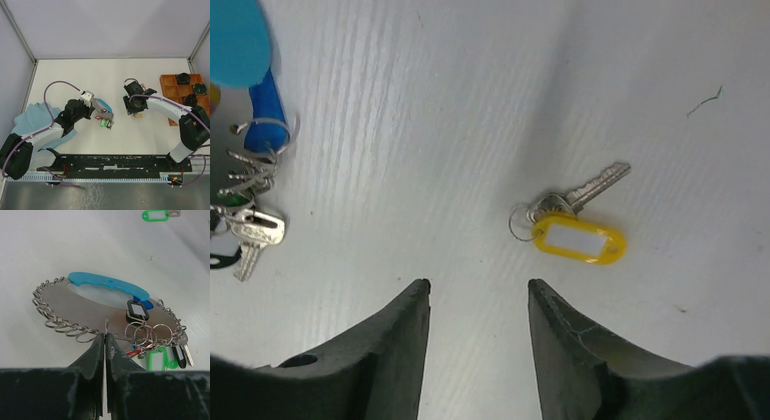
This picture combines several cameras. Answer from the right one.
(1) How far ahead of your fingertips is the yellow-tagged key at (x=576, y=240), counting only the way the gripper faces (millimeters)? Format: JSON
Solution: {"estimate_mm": 46}
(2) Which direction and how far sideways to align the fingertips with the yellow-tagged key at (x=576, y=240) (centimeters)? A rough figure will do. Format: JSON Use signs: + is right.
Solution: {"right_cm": 5}
